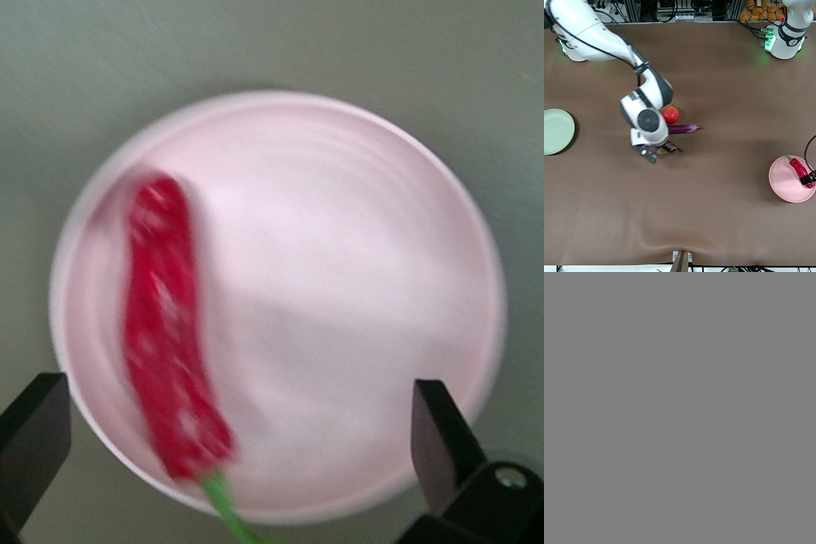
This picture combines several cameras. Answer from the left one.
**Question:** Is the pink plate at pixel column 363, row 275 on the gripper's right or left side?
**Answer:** right

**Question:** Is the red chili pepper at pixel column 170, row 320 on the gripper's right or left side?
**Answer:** left

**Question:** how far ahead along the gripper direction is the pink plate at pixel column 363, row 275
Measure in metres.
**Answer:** 0.118

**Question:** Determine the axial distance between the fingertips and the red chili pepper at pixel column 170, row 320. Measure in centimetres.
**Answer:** 9.1

